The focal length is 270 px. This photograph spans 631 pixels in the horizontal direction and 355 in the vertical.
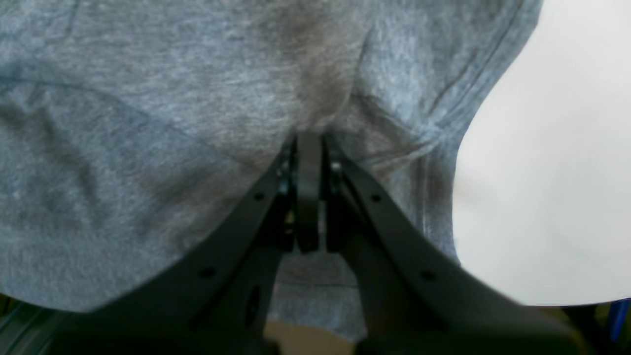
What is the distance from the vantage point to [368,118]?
13.4 cm

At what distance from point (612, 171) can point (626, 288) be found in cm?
10.5

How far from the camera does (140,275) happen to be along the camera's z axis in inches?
7.15

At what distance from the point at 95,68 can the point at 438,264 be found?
0.164 m

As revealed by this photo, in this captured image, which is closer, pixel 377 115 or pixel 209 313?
pixel 209 313

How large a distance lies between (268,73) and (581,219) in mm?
220

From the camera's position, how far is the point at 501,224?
0.177 m

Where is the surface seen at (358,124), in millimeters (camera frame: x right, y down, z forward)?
(21, -27, 136)

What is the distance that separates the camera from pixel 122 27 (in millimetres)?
121

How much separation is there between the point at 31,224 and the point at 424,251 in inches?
8.88

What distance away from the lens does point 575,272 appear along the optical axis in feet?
0.630

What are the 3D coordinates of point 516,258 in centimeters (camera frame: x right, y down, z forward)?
(13.9, 5.6, 18.7)

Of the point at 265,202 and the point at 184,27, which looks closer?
the point at 265,202

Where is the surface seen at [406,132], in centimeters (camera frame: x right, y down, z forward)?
(4.5, -2.3, 13.6)

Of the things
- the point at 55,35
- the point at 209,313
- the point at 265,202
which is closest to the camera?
the point at 209,313

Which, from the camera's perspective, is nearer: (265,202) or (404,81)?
(265,202)

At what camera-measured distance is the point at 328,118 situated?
0.136 m

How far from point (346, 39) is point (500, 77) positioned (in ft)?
0.261

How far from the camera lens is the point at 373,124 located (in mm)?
135

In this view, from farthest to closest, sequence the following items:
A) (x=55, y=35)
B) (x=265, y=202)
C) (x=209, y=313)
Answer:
(x=55, y=35), (x=265, y=202), (x=209, y=313)

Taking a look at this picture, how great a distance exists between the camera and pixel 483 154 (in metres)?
0.161

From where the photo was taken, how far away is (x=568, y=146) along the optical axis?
0.528 feet

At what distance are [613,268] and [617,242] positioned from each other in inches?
0.89
